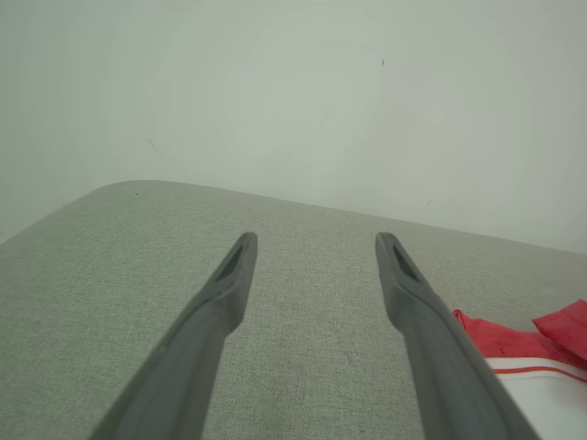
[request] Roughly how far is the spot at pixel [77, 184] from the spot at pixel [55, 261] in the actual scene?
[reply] Around 422 millimeters.
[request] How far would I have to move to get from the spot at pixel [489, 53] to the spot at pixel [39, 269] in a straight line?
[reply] 704 millimeters or so.
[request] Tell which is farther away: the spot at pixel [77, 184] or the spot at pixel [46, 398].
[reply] The spot at pixel [77, 184] is farther.
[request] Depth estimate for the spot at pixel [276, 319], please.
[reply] The camera is 255 millimeters from the spot at pixel [276, 319].
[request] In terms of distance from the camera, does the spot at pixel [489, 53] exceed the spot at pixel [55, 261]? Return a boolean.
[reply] True
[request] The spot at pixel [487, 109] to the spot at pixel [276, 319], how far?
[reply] About 556 millimeters.
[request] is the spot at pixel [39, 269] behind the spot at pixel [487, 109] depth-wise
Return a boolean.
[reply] False
